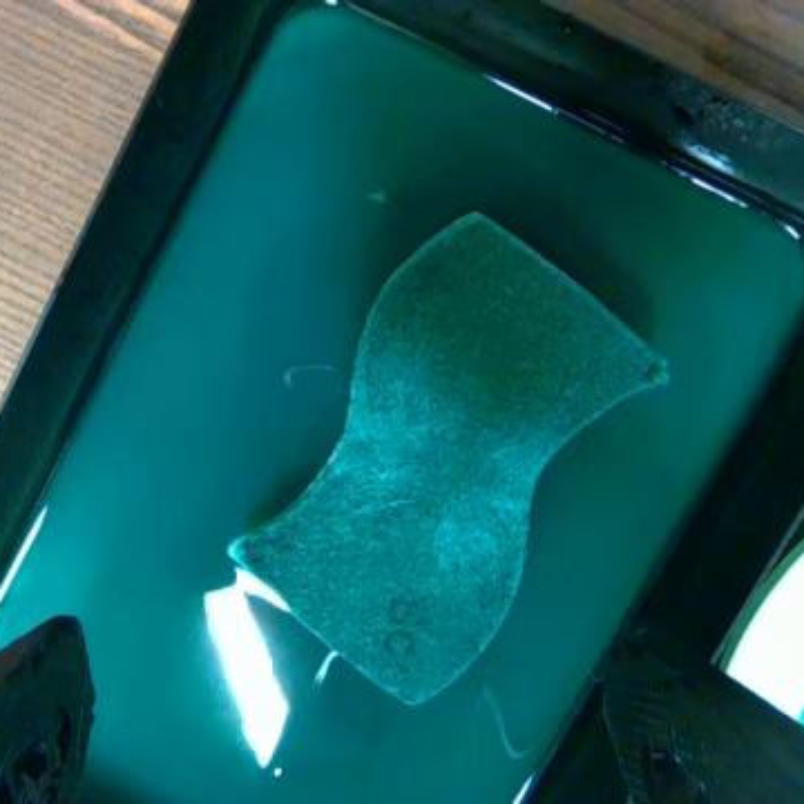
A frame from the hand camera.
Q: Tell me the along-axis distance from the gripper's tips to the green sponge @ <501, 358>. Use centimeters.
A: 10.3 cm.
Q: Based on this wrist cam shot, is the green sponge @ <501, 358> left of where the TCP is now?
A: No.
